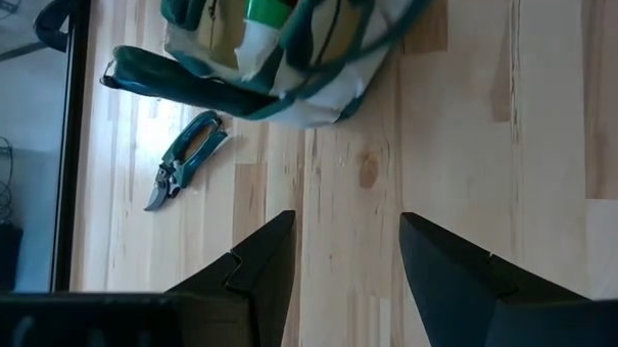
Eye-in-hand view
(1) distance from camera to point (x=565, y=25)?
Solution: 0.229 metres
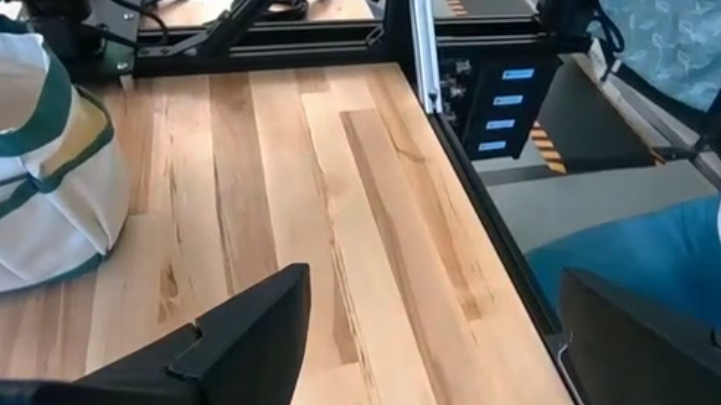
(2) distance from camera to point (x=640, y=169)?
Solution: 1.991 metres
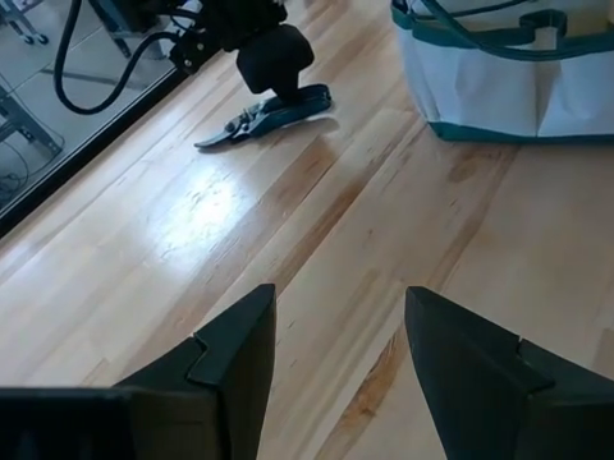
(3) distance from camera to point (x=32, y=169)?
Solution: 2.810 metres
